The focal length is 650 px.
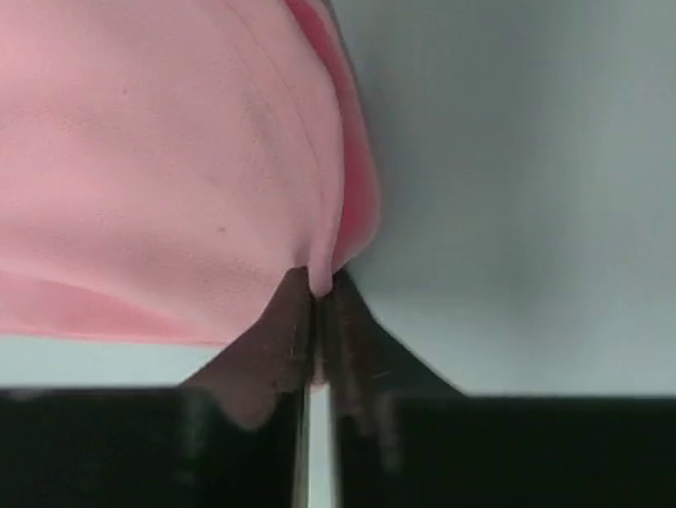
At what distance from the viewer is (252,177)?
5.55 inches

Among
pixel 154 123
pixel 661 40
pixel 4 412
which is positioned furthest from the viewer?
pixel 154 123

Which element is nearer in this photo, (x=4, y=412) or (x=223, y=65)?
(x=4, y=412)

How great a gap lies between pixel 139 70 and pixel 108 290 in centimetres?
6.7

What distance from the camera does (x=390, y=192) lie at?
0.473ft

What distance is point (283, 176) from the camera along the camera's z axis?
14.0cm

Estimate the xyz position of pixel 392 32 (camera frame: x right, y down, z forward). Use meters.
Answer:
(0.010, -0.043, 0.121)

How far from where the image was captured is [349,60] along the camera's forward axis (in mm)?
128

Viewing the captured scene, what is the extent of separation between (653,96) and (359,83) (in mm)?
55

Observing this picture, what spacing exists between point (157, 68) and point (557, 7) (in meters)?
0.080

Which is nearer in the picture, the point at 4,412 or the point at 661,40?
the point at 4,412

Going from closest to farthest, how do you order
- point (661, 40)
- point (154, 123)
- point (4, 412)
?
1. point (4, 412)
2. point (661, 40)
3. point (154, 123)

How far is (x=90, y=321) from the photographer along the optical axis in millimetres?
193

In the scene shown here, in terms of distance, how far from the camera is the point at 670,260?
134 mm

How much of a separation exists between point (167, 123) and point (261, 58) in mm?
27

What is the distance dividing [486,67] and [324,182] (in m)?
0.043

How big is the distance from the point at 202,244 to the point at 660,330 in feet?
0.351

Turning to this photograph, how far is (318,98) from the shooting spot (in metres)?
0.132

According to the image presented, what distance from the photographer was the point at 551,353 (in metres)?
0.158

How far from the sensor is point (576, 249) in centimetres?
13.9

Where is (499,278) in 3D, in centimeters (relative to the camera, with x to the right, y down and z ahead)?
(3.7, 0.5, 14.9)

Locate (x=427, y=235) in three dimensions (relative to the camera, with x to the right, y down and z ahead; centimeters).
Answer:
(2.0, -0.4, 14.8)
